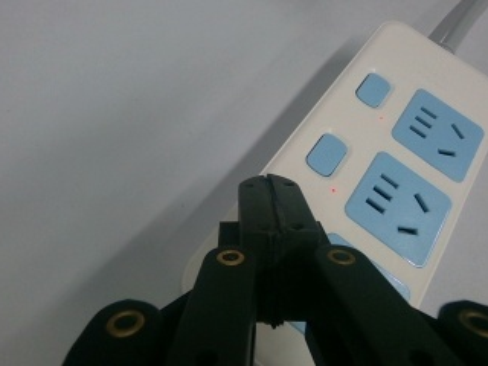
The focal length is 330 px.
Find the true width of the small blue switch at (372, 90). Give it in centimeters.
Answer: 1.1 cm
